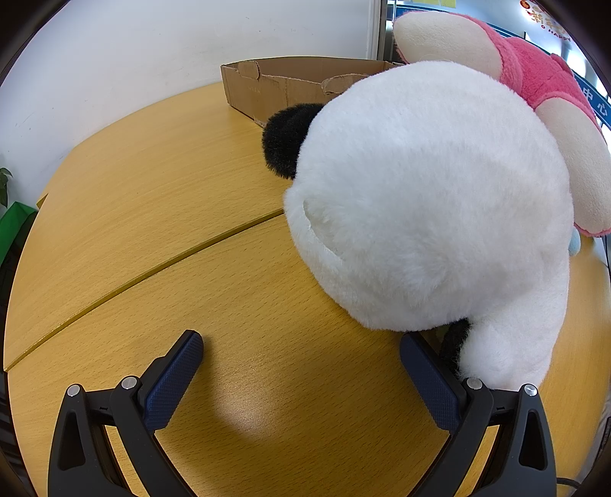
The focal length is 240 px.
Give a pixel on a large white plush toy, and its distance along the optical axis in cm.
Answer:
[427, 199], 5.3 cm

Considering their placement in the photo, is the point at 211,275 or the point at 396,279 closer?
the point at 396,279

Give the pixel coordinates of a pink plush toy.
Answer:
[535, 80]

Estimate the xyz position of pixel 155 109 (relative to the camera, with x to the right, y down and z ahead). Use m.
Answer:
(-0.405, -0.426, 0.447)

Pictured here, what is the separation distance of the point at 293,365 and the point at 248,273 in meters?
0.058

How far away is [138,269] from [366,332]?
0.150 metres

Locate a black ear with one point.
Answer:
[286,141]

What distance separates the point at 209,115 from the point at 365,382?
16.66 inches

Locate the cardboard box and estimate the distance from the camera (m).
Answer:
(267, 88), 0.195 m

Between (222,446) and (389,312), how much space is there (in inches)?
3.68

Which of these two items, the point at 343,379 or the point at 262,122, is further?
the point at 262,122

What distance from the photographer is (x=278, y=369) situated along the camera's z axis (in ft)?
0.333

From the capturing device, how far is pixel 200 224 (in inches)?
6.16

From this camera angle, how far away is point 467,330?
0.232 ft

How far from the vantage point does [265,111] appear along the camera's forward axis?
8.93 inches

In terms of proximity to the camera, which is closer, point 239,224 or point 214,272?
point 214,272

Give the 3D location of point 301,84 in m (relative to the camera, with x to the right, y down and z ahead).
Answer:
(0.000, -0.144, 0.148)

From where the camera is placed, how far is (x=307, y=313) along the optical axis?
0.389 feet

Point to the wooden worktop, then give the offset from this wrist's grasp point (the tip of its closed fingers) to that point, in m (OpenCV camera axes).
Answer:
(152, 237), offset (-0.112, -0.054, 0.019)

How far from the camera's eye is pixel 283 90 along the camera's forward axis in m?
0.173

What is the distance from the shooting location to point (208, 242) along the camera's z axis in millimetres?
147

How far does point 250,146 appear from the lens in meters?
0.227
